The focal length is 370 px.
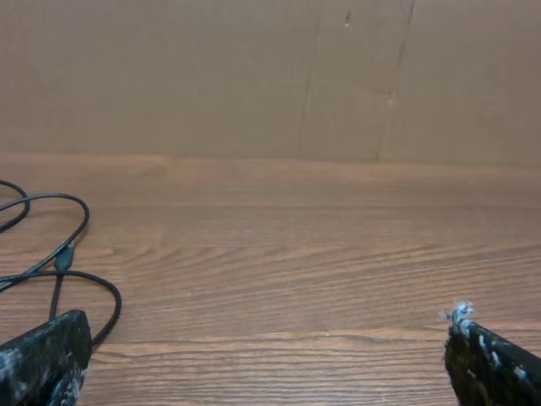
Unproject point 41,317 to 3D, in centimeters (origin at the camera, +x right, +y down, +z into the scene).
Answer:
(-18.9, 9.4, 30.0)

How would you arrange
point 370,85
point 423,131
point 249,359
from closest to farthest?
point 249,359 → point 370,85 → point 423,131

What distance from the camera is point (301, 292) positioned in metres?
0.352

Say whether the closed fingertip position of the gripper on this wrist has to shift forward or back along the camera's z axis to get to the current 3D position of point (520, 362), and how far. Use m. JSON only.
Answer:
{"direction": "back", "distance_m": 0.027}

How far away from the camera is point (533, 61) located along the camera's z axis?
61.3cm

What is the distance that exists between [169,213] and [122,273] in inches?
4.57

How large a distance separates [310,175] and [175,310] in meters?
0.334

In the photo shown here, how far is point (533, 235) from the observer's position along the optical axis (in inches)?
18.97

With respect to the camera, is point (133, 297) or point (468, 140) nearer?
point (133, 297)

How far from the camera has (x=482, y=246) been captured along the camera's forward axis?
0.448m

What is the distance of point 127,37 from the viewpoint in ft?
1.684

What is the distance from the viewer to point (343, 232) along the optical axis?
44.9 centimetres

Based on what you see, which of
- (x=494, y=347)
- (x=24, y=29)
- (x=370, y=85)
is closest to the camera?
(x=494, y=347)

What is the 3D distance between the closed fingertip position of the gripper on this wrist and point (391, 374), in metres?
0.232

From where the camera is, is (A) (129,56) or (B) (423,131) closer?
(A) (129,56)

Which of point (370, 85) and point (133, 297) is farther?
point (370, 85)

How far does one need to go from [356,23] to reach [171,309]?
0.478m

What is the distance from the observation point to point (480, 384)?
80mm

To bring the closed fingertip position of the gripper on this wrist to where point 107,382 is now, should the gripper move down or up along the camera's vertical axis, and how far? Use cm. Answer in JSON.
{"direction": "down", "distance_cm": 9.3}

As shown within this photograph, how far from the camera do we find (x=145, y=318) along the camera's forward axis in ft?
1.013

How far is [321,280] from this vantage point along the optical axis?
0.371 meters

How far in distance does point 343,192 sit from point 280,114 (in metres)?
0.166

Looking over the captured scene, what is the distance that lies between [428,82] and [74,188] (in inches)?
22.35

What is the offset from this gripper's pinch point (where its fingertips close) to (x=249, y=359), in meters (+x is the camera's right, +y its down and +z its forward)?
(-0.016, 0.087, 0.188)

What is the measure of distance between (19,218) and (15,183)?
100 mm

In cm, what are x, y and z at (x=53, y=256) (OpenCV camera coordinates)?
(-21.4, 5.3, 36.1)

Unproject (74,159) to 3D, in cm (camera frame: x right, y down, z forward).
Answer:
(-30.1, -6.7, 56.4)
